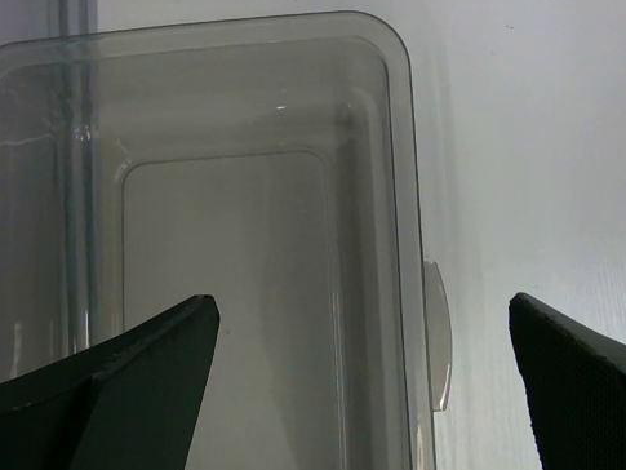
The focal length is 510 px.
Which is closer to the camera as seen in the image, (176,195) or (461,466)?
(461,466)

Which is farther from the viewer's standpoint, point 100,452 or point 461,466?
point 461,466

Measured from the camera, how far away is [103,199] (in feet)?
1.437

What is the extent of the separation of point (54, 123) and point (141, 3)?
132 millimetres

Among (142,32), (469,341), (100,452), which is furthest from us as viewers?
(469,341)

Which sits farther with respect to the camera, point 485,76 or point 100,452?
point 485,76

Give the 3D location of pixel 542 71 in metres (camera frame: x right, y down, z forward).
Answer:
(0.183, -0.130, 0.388)

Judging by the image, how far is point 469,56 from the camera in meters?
0.399

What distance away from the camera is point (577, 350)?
0.097 meters

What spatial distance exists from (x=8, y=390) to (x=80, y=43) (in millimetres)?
334

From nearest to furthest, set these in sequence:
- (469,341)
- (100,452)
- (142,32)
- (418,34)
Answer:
(100,452), (142,32), (469,341), (418,34)

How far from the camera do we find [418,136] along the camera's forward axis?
0.400 metres

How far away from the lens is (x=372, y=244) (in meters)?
0.395

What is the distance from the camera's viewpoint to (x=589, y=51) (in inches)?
15.08

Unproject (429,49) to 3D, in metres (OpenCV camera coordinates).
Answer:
(0.095, -0.151, 0.405)

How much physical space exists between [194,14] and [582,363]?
1.433 ft

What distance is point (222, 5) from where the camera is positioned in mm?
439

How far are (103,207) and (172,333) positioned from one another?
351 millimetres

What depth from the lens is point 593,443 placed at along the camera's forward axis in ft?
0.298

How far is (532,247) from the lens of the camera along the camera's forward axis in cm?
37.7

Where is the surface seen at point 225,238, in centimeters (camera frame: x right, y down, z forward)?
(-7.1, 0.3, 41.9)

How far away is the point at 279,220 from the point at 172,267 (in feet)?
0.319

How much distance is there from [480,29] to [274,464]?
385mm
